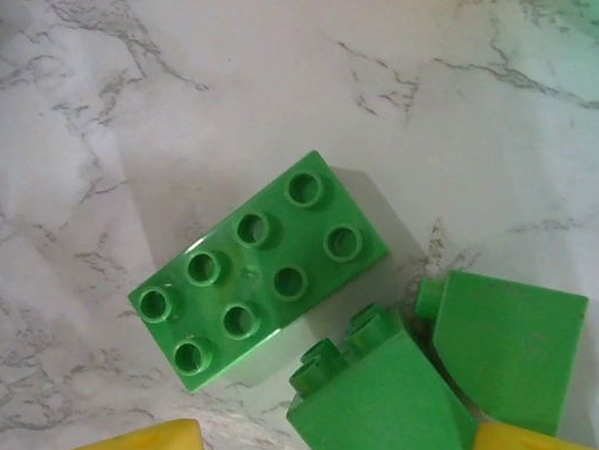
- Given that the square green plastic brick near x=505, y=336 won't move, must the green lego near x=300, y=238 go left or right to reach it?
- right
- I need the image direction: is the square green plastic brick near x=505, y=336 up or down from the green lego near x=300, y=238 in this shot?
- down
